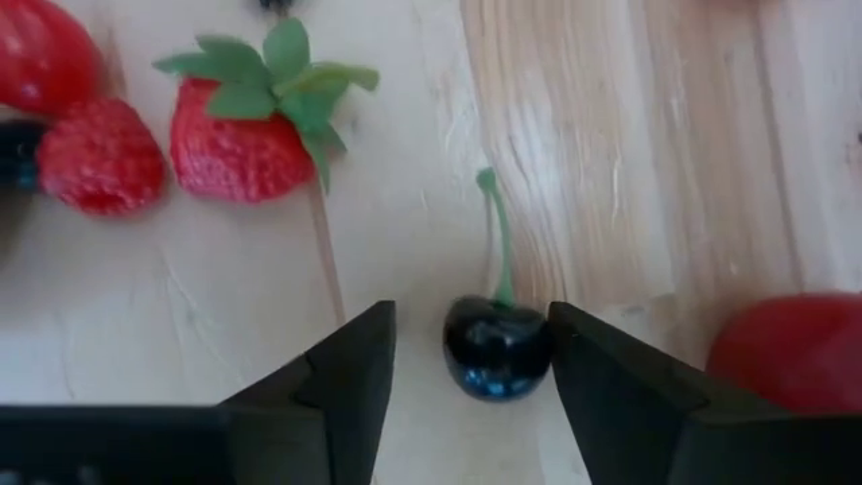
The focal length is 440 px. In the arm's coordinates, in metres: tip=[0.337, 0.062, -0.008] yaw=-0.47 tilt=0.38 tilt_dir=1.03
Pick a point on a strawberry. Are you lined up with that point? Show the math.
Strawberry: pixel (251, 128)
Spot straight below the gripper: (474, 319)
Error right in the picture ~ -0.046 m
Error up in the picture ~ 0.040 m
Picture right, in the arm's axes = (cos(yaw), sin(yaw)) = (cos(-0.47), sin(-0.47)) = (0.892, -0.453)
Picture up, in the arm's axes = (-sin(yaw), cos(yaw)) = (0.453, 0.892)
Move = error right * picture right + error up * picture up = -0.046 * (0.892, -0.453) + 0.040 * (0.453, 0.892) = (-0.023, 0.057) m
New position = tip + move = (0.337, 0.062) + (-0.023, 0.057) = (0.314, 0.119) m
Distance to move = sqrt((-0.023)**2 + 0.057**2) = 0.061 m
Lined up (within 0.02 m)? 0.061 >= 0.02, so no
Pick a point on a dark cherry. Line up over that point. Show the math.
Dark cherry: pixel (497, 348)
Spot straight below the gripper: (474, 319)
Error right in the picture ~ 0.004 m
Error up in the picture ~ -0.005 m
Picture right, in the arm's axes = (cos(yaw), sin(yaw)) = (cos(-0.47), sin(-0.47)) = (0.892, -0.453)
Picture up, in the arm's axes = (-sin(yaw), cos(yaw)) = (0.453, 0.892)
Move = error right * picture right + error up * picture up = 0.004 * (0.892, -0.453) + (-0.005) * (0.453, 0.892) = (0.001, -0.006) m
New position = tip + move = (0.337, 0.062) + (0.001, -0.006) = (0.338, 0.056) m
Distance to move = sqrt(0.001**2 + (-0.006)**2) = 0.006 m
Lined up before moving (within 0.02 m)? 0.006 < 0.02, so yes
